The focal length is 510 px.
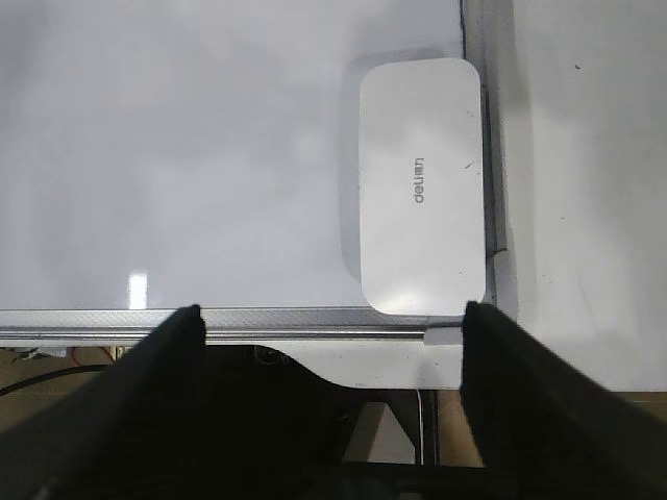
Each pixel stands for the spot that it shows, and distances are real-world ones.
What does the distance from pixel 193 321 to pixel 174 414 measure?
1.9 centimetres

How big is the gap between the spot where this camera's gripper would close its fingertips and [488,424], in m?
0.039

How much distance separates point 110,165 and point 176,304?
4.06 inches

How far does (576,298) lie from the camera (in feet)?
0.908

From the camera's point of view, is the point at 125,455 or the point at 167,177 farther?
the point at 167,177

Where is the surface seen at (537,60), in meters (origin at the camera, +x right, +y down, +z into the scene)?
(0.113, -0.096, 0.290)

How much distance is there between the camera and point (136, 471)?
0.270 feet

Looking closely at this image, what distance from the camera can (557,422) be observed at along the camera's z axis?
7.6 centimetres

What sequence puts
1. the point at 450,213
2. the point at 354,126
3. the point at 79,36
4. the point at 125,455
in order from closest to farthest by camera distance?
the point at 125,455 → the point at 450,213 → the point at 354,126 → the point at 79,36

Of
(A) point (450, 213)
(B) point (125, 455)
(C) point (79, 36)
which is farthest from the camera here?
(C) point (79, 36)

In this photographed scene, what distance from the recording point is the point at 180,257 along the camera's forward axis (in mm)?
322

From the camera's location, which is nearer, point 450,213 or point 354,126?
point 450,213

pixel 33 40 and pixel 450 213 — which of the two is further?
pixel 33 40

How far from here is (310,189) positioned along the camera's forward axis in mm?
307

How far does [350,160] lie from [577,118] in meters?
0.127

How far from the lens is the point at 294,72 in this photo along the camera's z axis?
0.315 m

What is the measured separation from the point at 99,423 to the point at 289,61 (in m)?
0.277

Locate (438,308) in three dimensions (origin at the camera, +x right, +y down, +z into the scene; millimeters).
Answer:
(51, 39, 257)

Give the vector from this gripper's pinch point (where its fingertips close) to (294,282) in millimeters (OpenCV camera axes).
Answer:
(-24, 5, 183)

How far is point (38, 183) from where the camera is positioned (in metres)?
0.348

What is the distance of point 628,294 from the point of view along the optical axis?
0.891 feet

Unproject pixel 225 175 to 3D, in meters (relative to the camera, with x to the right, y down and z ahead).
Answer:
(-0.069, -0.035, 0.320)

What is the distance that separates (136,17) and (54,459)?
1.119 feet

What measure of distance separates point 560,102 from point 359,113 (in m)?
0.112

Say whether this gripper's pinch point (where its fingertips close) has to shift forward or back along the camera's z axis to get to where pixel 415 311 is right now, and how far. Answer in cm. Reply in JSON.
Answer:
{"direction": "forward", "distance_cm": 14.0}

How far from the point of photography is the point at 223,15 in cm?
32.9

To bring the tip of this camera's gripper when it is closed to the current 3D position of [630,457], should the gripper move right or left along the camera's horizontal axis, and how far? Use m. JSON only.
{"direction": "right", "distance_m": 0.038}
